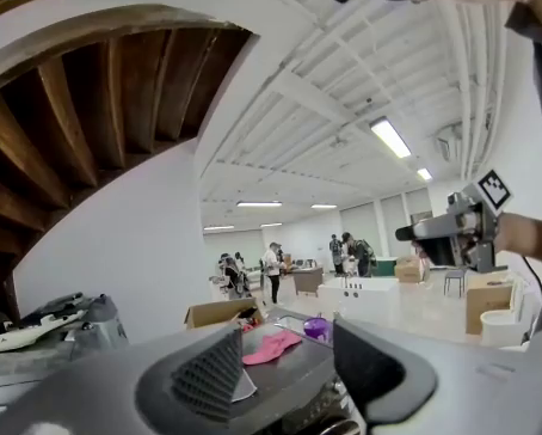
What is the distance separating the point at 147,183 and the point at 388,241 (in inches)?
221.70

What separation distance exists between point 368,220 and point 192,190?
4940 millimetres

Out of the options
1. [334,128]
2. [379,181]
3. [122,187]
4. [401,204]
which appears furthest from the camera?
[401,204]

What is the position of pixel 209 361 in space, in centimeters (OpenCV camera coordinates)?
(-3.3, 7.3, 7.4)

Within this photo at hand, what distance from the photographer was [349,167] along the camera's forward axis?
3.227m

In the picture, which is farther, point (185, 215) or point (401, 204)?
point (401, 204)

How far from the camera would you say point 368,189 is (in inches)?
180.30

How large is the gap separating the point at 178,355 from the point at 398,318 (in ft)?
11.433

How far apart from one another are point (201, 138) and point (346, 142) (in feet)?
4.792

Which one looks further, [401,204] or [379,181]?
[401,204]

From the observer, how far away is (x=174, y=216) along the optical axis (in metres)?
1.562

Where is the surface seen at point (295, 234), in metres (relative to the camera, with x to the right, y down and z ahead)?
(0.720, 0.507, 5.246)

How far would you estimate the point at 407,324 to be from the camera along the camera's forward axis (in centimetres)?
202.3

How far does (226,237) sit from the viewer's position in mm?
4612

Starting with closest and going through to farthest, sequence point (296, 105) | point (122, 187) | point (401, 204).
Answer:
point (122, 187)
point (296, 105)
point (401, 204)

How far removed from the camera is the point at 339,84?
1.419 meters

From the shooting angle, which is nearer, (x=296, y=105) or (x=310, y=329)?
(x=310, y=329)

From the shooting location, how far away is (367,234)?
4.942 meters

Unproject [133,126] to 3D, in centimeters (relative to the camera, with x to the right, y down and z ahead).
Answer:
(-97.4, -66.3, 106.3)

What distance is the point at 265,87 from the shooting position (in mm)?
1142

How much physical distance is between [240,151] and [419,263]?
472.5 cm

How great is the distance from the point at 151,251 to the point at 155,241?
91 millimetres

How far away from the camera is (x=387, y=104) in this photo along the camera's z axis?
1358mm
